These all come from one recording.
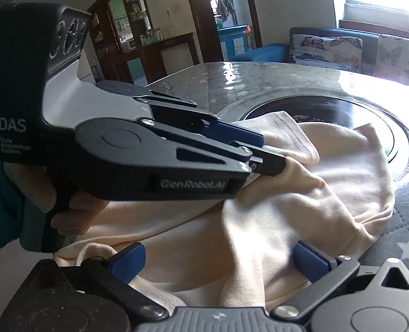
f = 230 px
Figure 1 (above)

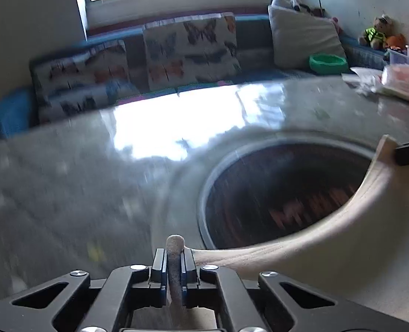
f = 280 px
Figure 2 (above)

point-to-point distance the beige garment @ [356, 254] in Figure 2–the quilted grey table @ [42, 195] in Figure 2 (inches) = 12.9
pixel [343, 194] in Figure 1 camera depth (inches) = 7.1
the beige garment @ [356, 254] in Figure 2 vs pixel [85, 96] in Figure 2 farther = pixel [85, 96] in Figure 2
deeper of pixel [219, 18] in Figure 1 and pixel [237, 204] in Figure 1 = pixel [219, 18] in Figure 1
